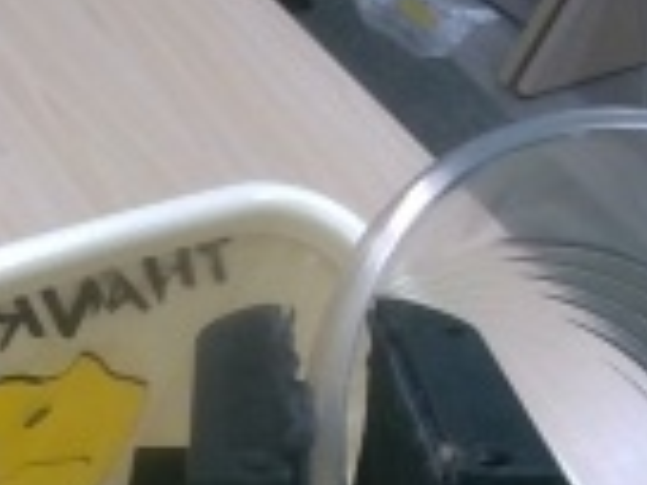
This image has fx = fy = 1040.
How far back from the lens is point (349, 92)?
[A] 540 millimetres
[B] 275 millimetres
[A]

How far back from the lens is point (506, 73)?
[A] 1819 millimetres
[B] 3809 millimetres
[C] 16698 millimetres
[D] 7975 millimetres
[A]

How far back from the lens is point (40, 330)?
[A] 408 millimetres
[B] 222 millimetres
[B]

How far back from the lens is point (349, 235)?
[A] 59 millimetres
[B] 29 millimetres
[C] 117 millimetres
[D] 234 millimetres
[D]

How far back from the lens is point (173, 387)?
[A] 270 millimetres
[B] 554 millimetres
[A]

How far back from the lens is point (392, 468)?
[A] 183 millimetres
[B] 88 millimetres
[B]

